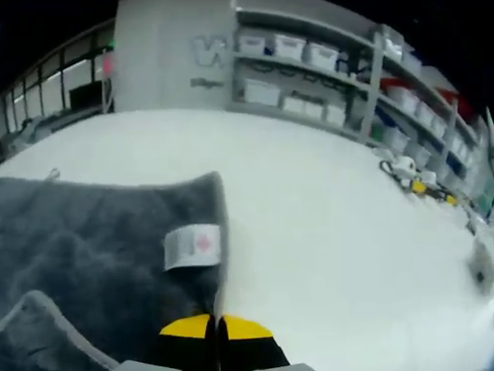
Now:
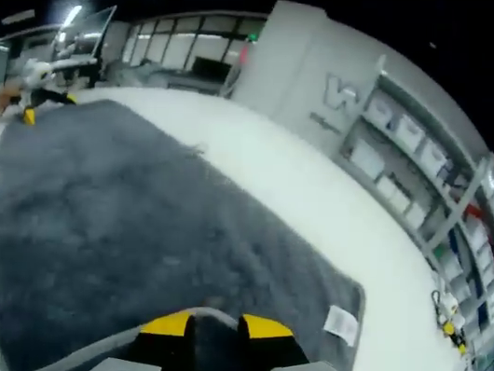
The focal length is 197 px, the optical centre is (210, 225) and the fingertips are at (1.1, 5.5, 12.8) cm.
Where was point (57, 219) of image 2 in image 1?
out of view
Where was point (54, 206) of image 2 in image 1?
out of view
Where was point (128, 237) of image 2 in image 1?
[1, 273]
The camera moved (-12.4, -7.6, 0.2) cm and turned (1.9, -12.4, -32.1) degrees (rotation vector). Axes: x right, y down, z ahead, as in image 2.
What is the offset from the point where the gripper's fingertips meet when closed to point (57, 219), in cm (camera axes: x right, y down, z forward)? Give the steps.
Same point in image 1: out of view, so can't triangulate
Depth by eye ≈ 14.0 cm
Right of the camera ≈ -14.0 cm
Down from the camera ≈ -0.5 cm
From the fingertips = (right, down, depth) - fingertips = (-14.0, -0.5, 14.0) - (1.1, 5.5, 12.8) = (-15.1, -6.0, 1.2) cm
Between the fingers? no
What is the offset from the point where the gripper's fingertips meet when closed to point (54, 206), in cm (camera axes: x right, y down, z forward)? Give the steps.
Same point in image 1: out of view, so can't triangulate
Depth by eye ≈ 14.7 cm
Right of the camera ≈ -15.2 cm
Down from the camera ≈ -1.8 cm
From the fingertips = (right, down, depth) - fingertips = (-15.2, -1.8, 14.7) - (1.1, 5.5, 12.8) = (-16.3, -7.3, 1.9) cm
Between the fingers? no
